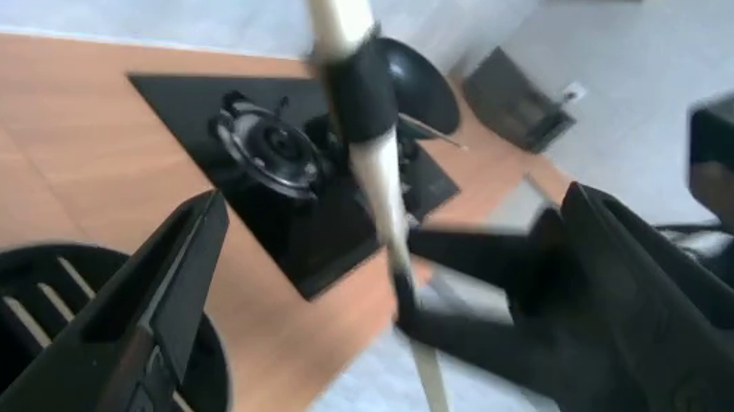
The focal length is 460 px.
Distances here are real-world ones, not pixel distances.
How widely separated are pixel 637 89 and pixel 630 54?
0.10 metres

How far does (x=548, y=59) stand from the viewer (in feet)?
4.74

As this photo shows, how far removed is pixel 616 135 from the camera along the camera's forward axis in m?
1.36

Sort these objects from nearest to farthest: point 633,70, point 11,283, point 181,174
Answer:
1. point 11,283
2. point 181,174
3. point 633,70

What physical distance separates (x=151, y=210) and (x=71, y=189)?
84mm

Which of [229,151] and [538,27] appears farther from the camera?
[538,27]

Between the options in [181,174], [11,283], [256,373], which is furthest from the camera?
[181,174]

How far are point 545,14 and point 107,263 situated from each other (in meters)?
1.55

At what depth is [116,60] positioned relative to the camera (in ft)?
2.14

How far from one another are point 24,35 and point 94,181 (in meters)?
0.23

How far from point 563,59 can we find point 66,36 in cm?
132.4

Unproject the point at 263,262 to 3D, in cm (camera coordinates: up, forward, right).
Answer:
(-7.5, 59.3, -13.5)

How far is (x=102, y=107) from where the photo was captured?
1.927 ft

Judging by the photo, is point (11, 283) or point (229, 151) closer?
point (11, 283)

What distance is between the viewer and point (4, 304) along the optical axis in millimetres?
185

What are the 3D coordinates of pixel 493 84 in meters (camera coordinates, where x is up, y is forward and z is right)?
(0.380, 1.426, 0.399)

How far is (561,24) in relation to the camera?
1.42 metres

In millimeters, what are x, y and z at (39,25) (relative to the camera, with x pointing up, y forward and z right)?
(241, 602, -437)

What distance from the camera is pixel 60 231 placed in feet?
1.43

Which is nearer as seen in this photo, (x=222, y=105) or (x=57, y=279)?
(x=57, y=279)

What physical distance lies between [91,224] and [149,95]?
0.25m

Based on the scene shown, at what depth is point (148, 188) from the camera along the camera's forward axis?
0.55 metres

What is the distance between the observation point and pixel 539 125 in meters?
1.39
